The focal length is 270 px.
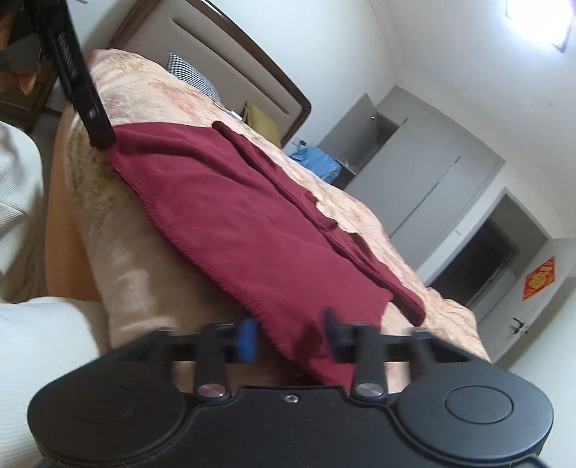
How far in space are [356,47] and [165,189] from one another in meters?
3.01

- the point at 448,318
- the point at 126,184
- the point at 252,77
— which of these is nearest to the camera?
the point at 126,184

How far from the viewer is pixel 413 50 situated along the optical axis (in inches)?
92.98

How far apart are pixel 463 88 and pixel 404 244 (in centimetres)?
206.1

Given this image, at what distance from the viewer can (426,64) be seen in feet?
7.92

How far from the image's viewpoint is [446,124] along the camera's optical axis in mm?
2680

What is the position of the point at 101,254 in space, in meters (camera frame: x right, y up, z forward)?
(-0.158, -0.006, 0.184)

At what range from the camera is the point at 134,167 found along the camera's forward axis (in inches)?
8.35

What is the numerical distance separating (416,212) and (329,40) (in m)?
2.07

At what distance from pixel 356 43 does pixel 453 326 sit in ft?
9.27

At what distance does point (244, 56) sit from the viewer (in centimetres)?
155.5

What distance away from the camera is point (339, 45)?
2.12 metres

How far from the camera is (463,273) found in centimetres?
378.2

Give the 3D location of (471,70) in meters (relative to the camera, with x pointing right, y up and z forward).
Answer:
(1.891, 1.852, 1.872)

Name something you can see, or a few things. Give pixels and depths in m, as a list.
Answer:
- dark red shirt [234,215]: 0.229 m

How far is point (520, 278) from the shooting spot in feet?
7.11

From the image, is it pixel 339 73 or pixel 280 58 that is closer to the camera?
pixel 280 58

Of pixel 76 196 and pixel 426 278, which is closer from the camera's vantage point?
pixel 76 196
